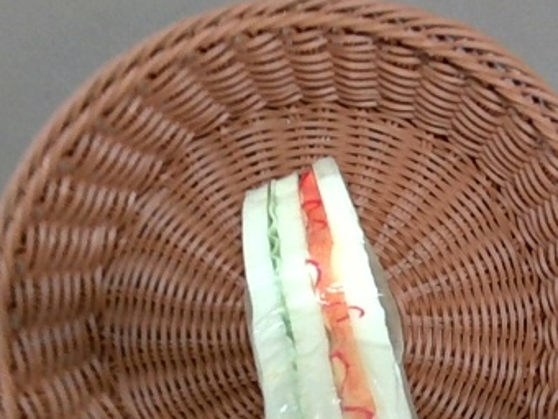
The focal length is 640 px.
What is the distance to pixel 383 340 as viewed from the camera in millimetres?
211

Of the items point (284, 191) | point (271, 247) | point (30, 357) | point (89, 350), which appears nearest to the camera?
point (271, 247)

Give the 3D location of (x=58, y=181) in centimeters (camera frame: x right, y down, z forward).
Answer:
(-9.4, -1.1, 29.4)

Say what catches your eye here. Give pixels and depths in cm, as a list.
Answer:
- triangular pale-bread sandwich (329, 347): 21.4 cm

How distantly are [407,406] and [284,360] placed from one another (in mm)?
45

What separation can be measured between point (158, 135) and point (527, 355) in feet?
0.68

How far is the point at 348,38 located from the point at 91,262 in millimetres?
158

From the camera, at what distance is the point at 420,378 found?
0.985ft

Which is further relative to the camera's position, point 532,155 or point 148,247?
point 148,247

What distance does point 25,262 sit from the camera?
0.29 metres

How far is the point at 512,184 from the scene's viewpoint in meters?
0.30

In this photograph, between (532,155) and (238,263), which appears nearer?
(532,155)

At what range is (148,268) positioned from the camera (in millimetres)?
322

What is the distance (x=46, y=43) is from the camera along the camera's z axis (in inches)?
13.51

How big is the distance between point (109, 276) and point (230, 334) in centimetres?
6.6

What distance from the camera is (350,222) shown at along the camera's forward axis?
0.808 feet

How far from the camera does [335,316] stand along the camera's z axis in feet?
0.72

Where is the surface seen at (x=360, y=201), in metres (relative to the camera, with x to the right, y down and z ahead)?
(0.040, -0.004, 0.312)
